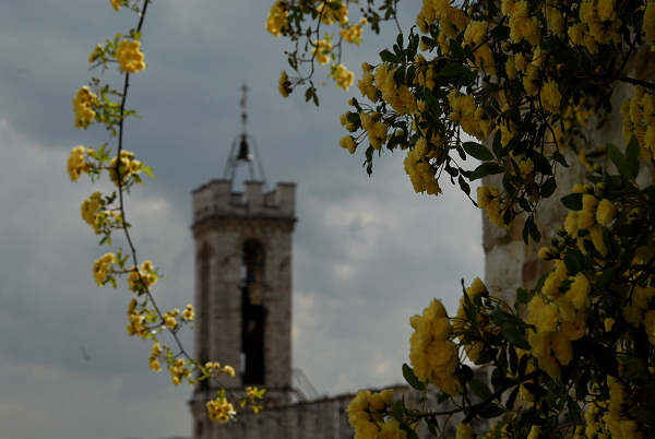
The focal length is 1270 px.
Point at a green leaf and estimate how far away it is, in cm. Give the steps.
Pixel: (632, 155)
Edges: (632, 134), (633, 177)
Span in the image = √((633 − 632)² + (177 − 134)²) = 43 px
Actual span ≈ 3.9 cm
Distance from the camera = focal length × actual span / span in the image = 1270 × 3.9 / 43 = 115.2 cm
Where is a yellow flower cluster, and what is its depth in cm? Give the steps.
Pixel: (558, 318)
Edges: (546, 370), (563, 262)
Span in the image = √((563 − 546)² + (370 − 262)²) = 109 px
Actual span ≈ 9.7 cm
Distance from the camera = focal length × actual span / span in the image = 1270 × 9.7 / 109 = 113.0 cm
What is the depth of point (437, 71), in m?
1.287
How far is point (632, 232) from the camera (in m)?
1.171
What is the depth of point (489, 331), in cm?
117.7
